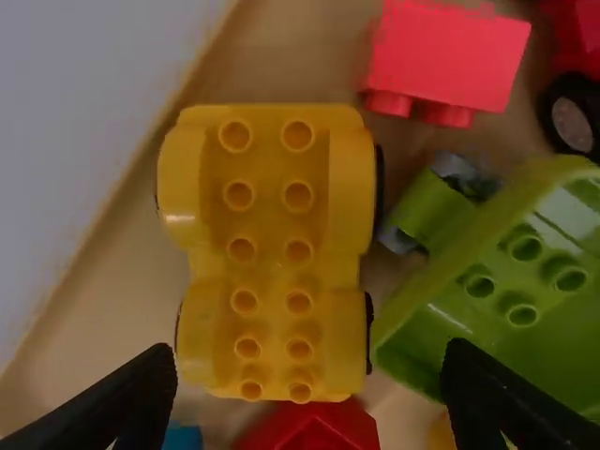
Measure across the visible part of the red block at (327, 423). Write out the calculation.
Real size ≈ 5.1 cm
Opposite edges: (254, 423), (376, 423)
Apparent size = 376 − 254 = 122 px
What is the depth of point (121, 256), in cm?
13.7
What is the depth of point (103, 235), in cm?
13.4
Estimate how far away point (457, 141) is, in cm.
11.6
